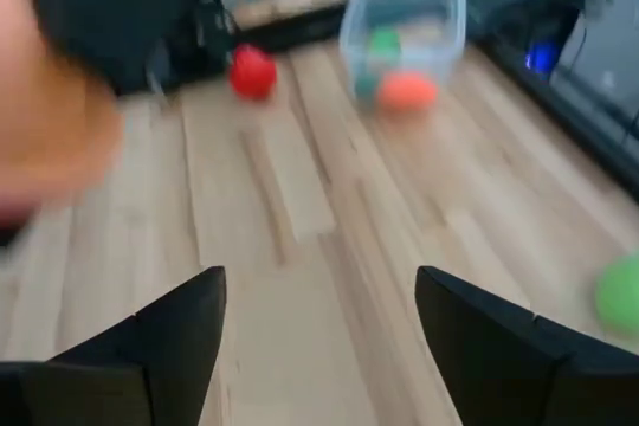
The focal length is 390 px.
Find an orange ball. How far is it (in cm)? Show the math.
Position in the image: (407, 90)
Edges: (378, 90), (437, 90)
Span in pixels = 437 - 378 = 59 px
Physical span ~ 6.2 cm
Distance = focal length * physical span / span in pixels = 390 * 6.2 / 59 = 41.0 cm
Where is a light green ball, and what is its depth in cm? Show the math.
Position in the image: (633, 290)
Edges: (633, 256), (633, 334)
Span in pixels = 334 - 256 = 78 px
Physical span ~ 5.6 cm
Distance = focal length * physical span / span in pixels = 390 * 5.6 / 78 = 28.0 cm
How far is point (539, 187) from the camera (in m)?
0.36
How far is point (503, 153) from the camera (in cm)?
38.7
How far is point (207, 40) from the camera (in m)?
0.52
